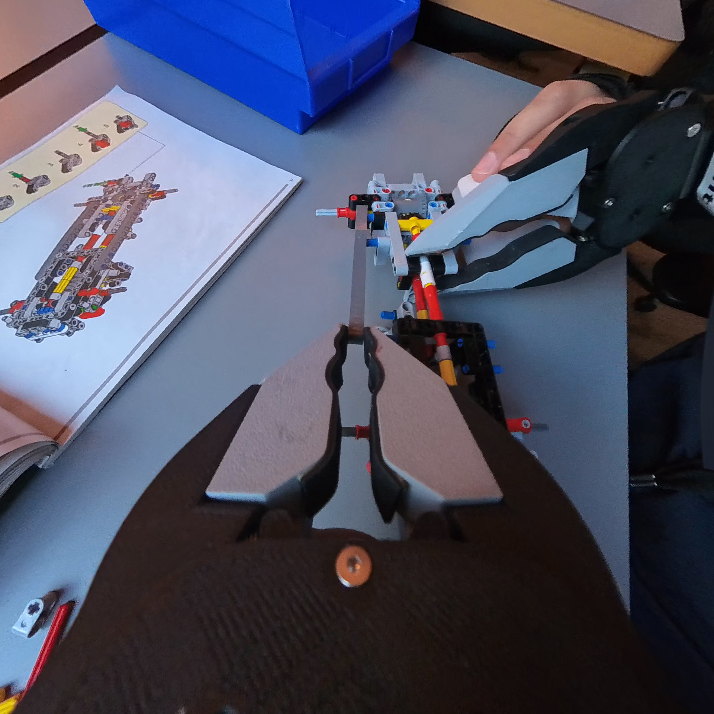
Work out how far point (218, 436) is from the camera's viewpoint. In cm, please. A rough figure will do. Spell it out. Answer: Eight centimetres
Work out how far point (137, 428) is from the camera's viewpoint. In cm, please. A rough figure will do. Spell it out. Answer: Eighteen centimetres
Work out how far point (531, 346) is from the camera's viewpoint. In cm, please. A rough figure will do. Spell it out. Answer: Twenty-three centimetres
Work out how far point (236, 395) is from the camera's viewpoint. In cm, please. A rough figure will do. Spell it out. Answer: Nineteen centimetres
Work out how far point (398, 227) is from the camera's viewpoint. In cm, please. A rough figure will do. Spell it out. Answer: Twenty centimetres
Work out how far point (703, 183) is from the camera's viewpoint. In cm, please. A rough figure will do. Spell it out. Answer: Seventeen centimetres
Work out how far point (554, 550) is from the camera's viewpoint. In cm, please. A rough figure will do. Spell it out. Answer: Six centimetres
